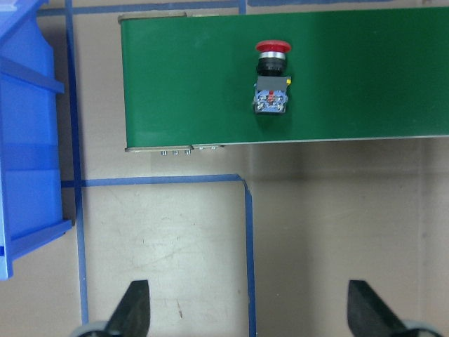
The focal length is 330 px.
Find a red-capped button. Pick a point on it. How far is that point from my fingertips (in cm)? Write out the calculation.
Where the fingertips would meet: at (251, 286), depth ≈ 16.0 cm
Red-capped button: at (279, 45), depth ≈ 37.4 cm
Forward = object depth - fingertip depth = 37.4 - 16.0 = 21.4 cm
Right of the fingertips ≈ 4.9 cm
Down from the fingertips ≈ -20.0 cm
Distance = sqrt(forward^2 + right^2 + down^2) = sqrt(21.4^2 + 4.9^2 + (-20.0)^2) = 29.7 cm
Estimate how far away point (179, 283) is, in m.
0.463
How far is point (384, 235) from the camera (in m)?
0.457
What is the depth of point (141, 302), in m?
0.132
